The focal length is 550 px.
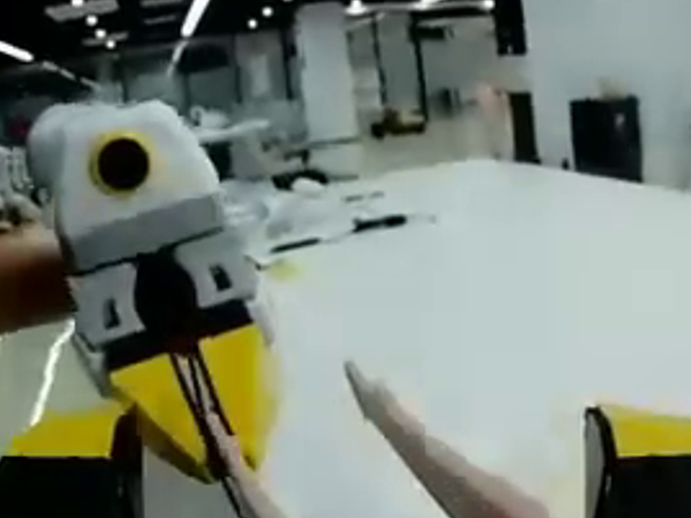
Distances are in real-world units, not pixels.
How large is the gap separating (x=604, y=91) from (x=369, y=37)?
309.1 centimetres

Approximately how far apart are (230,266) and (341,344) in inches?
22.44

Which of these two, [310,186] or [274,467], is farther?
[310,186]

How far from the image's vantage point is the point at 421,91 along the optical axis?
515.2cm

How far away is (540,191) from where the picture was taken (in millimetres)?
1457

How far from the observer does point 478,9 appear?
503.0cm

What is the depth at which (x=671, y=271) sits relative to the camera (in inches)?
31.99

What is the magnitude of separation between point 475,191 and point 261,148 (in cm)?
451.5

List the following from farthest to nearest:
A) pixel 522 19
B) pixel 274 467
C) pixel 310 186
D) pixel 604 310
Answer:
pixel 522 19
pixel 310 186
pixel 604 310
pixel 274 467

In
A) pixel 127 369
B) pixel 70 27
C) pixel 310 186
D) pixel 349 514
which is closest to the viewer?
pixel 127 369

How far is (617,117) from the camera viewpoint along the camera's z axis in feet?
8.630

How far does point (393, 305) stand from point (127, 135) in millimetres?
710

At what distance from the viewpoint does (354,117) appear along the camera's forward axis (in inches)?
220.62

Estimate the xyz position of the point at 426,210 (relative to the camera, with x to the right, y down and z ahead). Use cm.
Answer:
(21.5, -12.8, 143.1)

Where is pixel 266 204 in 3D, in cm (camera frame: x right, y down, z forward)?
(-22.1, -15.0, 152.1)

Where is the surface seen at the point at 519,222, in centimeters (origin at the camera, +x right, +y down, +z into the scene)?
(39.9, -7.7, 121.0)

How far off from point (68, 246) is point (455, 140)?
5305mm

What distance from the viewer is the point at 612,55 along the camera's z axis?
2777 mm

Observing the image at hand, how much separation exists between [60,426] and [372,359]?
643 mm

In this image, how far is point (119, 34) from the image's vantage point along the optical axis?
5.170m

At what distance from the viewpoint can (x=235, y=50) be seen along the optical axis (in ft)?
17.797

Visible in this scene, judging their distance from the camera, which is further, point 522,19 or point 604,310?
point 522,19

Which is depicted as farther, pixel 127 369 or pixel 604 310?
pixel 604 310
